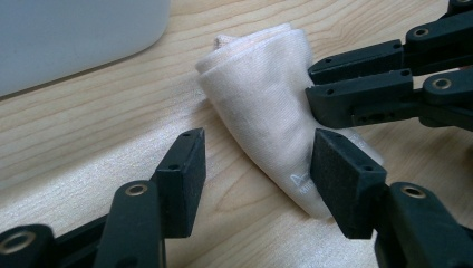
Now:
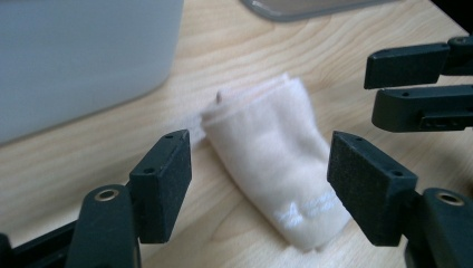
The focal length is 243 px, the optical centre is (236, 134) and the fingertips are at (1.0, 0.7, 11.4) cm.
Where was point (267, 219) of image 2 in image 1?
[281, 189]
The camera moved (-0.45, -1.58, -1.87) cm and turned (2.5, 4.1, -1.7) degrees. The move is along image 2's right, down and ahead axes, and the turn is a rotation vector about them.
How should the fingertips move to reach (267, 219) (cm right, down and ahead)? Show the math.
In image 1: (281, 189)
Lens distortion: small
Without the rotation = (281, 189) rotated by (-2.5, -4.1, 1.7) degrees = (262, 201)
Parallax in y = 201 - 219 = -18 px
Pixels from centre = 201 - 134 = 67 px
Depth = (focal length * move down - pixels from centre * move ahead) / parallax = (243 * (-1.58) - 67 * (-1.87)) / (-18) = (-383.94 - (-125.29)) / (-18) = -258.65 / (-18) = 14.4 cm
Right of the camera = (x - centre x) * depth / focal length = (267 - 236) * 14.4 / 243 = 1.8 cm
Down from the camera = (y - centre y) * depth / focal length = (219 - 134) * 14.4 / 243 = 5.0 cm
Offset = (right, down, depth) - fingertips = (1.8, 5.0, 14.4) - (1.0, 0.7, 11.4) = (0.8, 4.3, 3.0) cm
Would closing now pinch that exact spot? no
